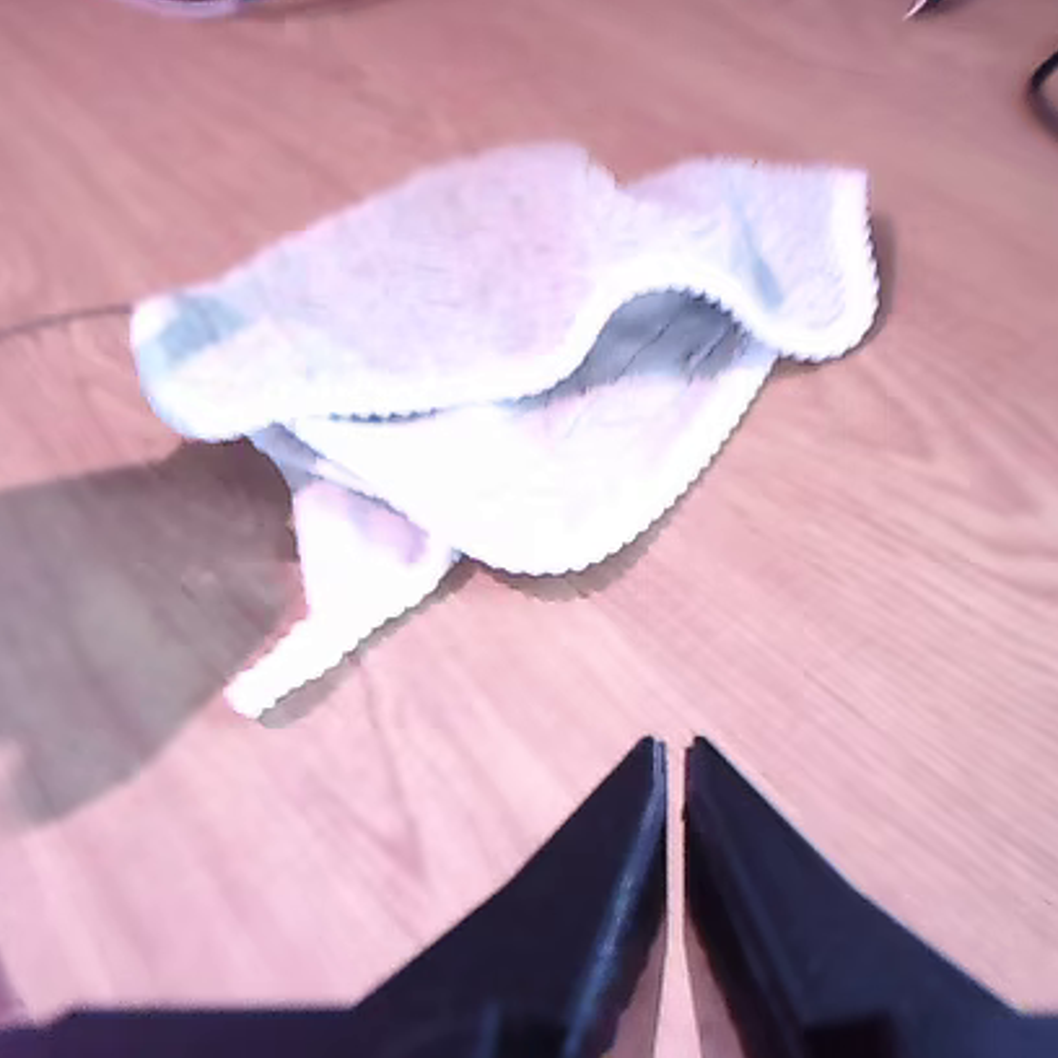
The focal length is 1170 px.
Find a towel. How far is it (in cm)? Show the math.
Position in the image: (496, 359)
Edges: (281, 469), (868, 206)
Span in pixels = sqrt((868 - 281)^2 + (469 - 206)^2) = 643 px
True span: about 20.8 cm
Distance from the camera = focal length * true span / span in pixels = 1170 * 20.8 / 643 = 37.8 cm
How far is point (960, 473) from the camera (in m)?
0.337
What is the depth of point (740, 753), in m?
0.294
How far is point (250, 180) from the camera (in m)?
0.499
